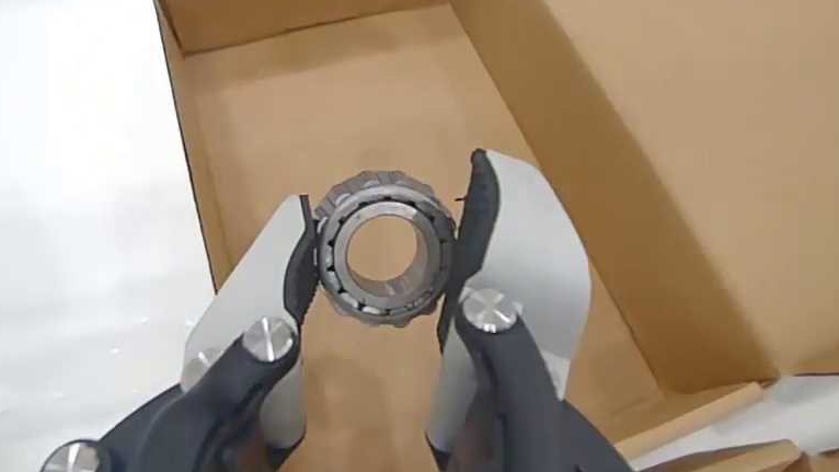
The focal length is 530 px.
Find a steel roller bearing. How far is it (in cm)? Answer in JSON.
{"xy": [394, 301], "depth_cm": 12.0}
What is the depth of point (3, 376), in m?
0.266
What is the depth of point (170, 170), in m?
0.323
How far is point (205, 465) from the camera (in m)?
0.069
